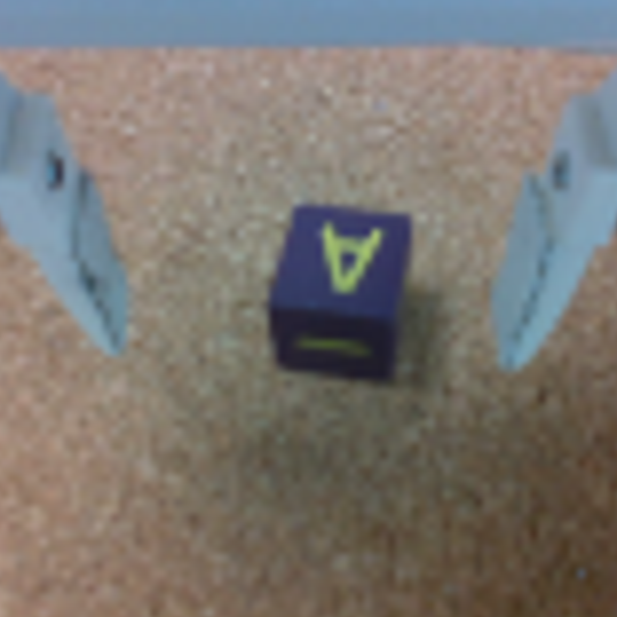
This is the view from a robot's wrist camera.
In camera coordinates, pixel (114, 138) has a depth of 298 mm.
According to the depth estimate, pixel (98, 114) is 306 mm from the camera.
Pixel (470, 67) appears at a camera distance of 306 mm.
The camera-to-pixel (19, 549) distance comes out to 217 mm.
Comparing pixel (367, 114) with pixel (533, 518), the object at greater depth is pixel (367, 114).
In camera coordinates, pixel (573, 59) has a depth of 306 mm.
